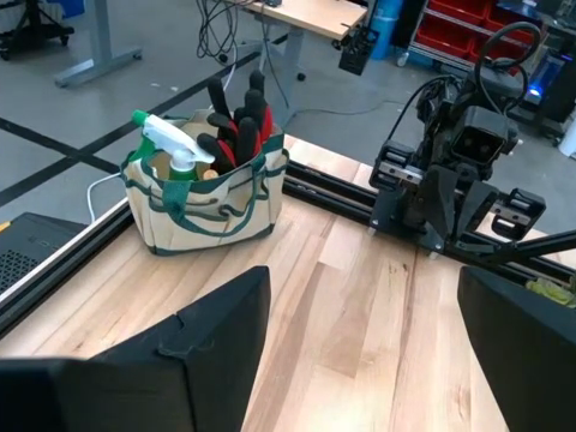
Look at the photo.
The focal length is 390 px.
Quick one: lateral offset from the jaws to the bag located at (x=205, y=214)? Reply in plain English. It comes to 6.1 in to the left.
Fingertips: closer than 10 in to the green-and-white spray bottle located at (x=166, y=137)? (yes/no) No
How far is it, along the gripper's heading, from the fingertips to the bag located at (x=205, y=214)? Reply in plain English. Roughly 12.4 in ahead of the tips.
